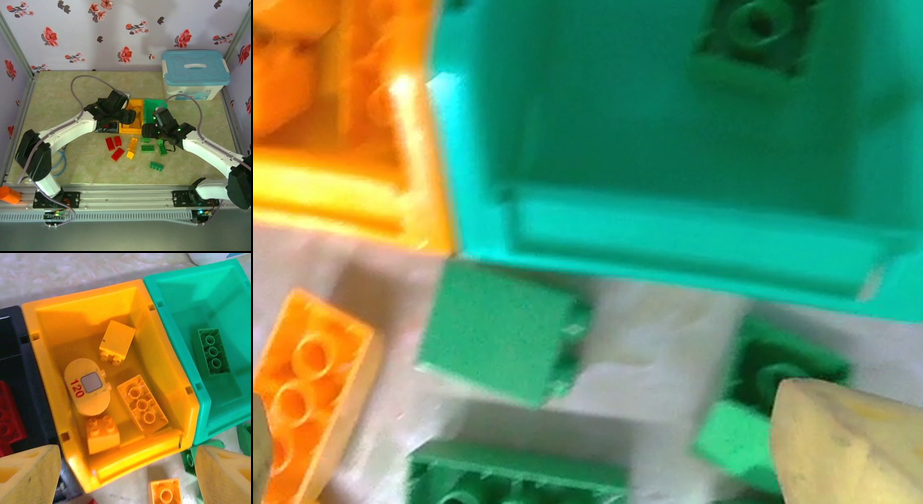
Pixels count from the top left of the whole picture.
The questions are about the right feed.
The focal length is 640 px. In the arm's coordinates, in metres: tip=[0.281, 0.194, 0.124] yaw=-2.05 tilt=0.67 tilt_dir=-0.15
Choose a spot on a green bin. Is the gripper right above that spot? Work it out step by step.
Green bin: at (667, 225)
Spot straight below the gripper: (607, 349)
Gap right in the image ~ 0.022 m
Gap up in the image ~ 0.034 m
Image right, in the arm's axes = (cos(yaw), sin(yaw)) = (cos(-2.05), sin(-2.05)) = (-0.461, -0.887)
Image up, in the arm's axes = (-sin(yaw), cos(yaw)) = (0.887, -0.461)
Move = gap right * image right + gap up * image up = 0.022 * (-0.461, -0.887) + 0.034 * (0.887, -0.461) = (0.020, -0.035) m
Target = tip + move = (0.281, 0.194) + (0.020, -0.035) = (0.301, 0.159) m
Length of the move = sqrt(0.020**2 + (-0.035)**2) = 0.040 m
Lined up (within 0.02 m)? 0.040 >= 0.02, so no
